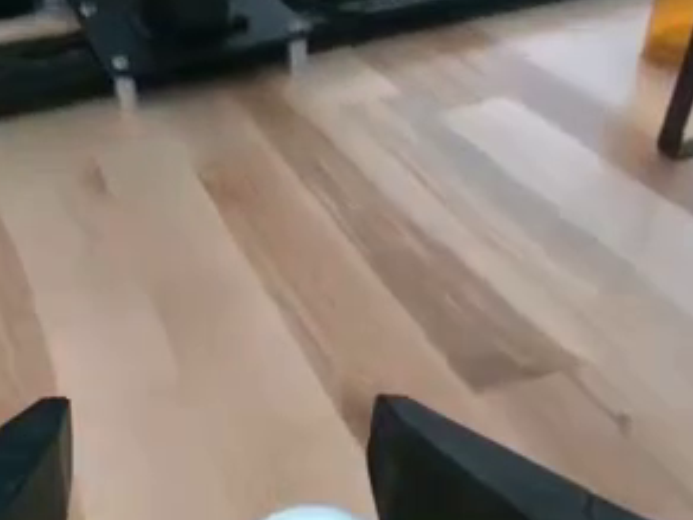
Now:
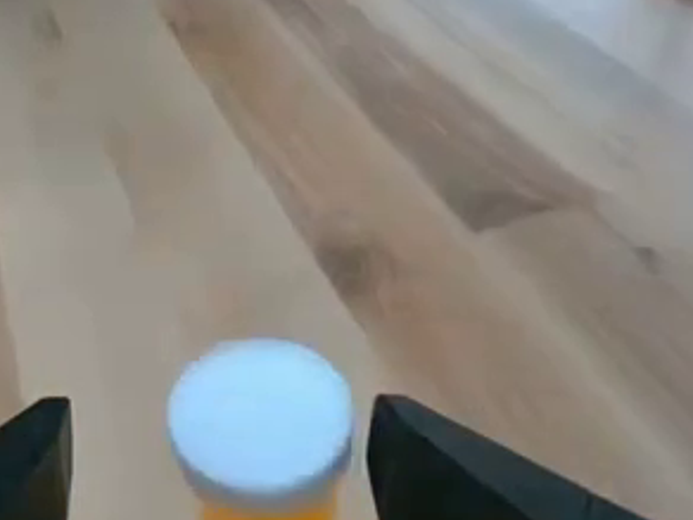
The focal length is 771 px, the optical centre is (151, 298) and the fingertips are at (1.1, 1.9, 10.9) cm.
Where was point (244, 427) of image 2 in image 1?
out of view
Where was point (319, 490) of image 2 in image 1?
out of view
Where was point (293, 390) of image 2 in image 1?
out of view
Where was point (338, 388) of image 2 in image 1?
out of view
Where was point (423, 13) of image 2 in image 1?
[425, 184]
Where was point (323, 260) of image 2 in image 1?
[344, 412]
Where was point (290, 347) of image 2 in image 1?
[334, 511]
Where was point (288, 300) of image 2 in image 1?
[313, 447]
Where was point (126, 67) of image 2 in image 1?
[167, 221]
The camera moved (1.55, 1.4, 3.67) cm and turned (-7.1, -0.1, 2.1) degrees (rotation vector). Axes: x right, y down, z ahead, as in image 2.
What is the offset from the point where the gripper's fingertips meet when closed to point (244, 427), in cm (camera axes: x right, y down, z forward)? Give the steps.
Match in image 1: out of view, so can't triangulate
Estimated depth: about 10.7 cm
Right of the camera = (x - centre x) * depth / focal length = (244 - 151) * 10.7 / 771 = 1.3 cm
Down from the camera = (y - centre y) * depth / focal length = (427 - 298) * 10.7 / 771 = 1.8 cm
Offset = (right, down, depth) - fingertips = (1.3, 1.8, 10.7) - (1.1, 1.9, 10.9) = (0.2, -0.1, -0.2) cm
Between the fingers? yes
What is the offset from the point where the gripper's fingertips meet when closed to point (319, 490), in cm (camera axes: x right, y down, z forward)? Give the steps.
Match in image 1: out of view, so can't triangulate
Estimated depth: about 10.3 cm
Right of the camera = (x - centre x) * depth / focal length = (319 - 151) * 10.3 / 771 = 2.2 cm
Down from the camera = (y - centre y) * depth / focal length = (490 - 298) * 10.3 / 771 = 2.6 cm
Offset = (right, down, depth) - fingertips = (2.2, 2.6, 10.3) - (1.1, 1.9, 10.9) = (1.1, 0.7, -0.6) cm
Between the fingers? yes
